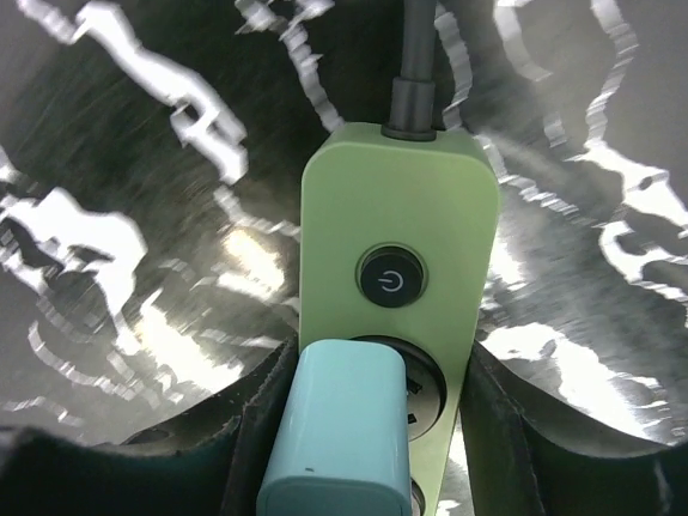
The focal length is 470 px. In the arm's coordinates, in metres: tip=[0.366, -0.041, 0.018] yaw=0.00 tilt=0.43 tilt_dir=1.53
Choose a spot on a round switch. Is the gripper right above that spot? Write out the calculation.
Round switch: at (391, 278)
Where the gripper would land: (382, 349)
Error right in the image ≈ 0.003 m
Error up in the image ≈ 0.035 m
Image right, in the arm's axes = (cos(yaw), sin(yaw)) = (cos(0.00), sin(0.00)) = (1.000, 0.000)
Image up, in the arm's axes = (-sin(yaw), cos(yaw)) = (0.000, 1.000)
Move = error right × image right + error up × image up = 0.003 × (1.000, 0.000) + 0.035 × (0.000, 1.000) = (0.003, 0.035) m
New position = tip + move = (0.366, -0.041) + (0.003, 0.035) = (0.369, -0.006) m
Length of the move = √(0.003² + 0.035²) = 0.035 m
Lined up (within 0.02 m)? 0.035 ≥ 0.02, so no
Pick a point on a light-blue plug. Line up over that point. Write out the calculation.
Light-blue plug: at (336, 492)
Where the gripper would land: (382, 349)
Error right in the image ≈ -0.007 m
Error up in the image ≈ 0.017 m (as if seen from straight overhead; perspective puts the point's pixel below the landing spot)
Image right, in the arm's axes = (cos(yaw), sin(yaw)) = (cos(0.00), sin(0.00)) = (1.000, 0.000)
Image up, in the arm's axes = (-sin(yaw), cos(yaw)) = (0.000, 1.000)
Move = error right × image right + error up × image up = -0.007 × (1.000, 0.000) + 0.017 × (0.000, 1.000) = (-0.007, 0.017) m
New position = tip + move = (0.366, -0.041) + (-0.007, 0.017) = (0.359, -0.024) m
Length of the move = √((-0.007)² + 0.017²) = 0.018 m
Lined up before moving (within 0.02 m)? 0.018 < 0.02, so yes
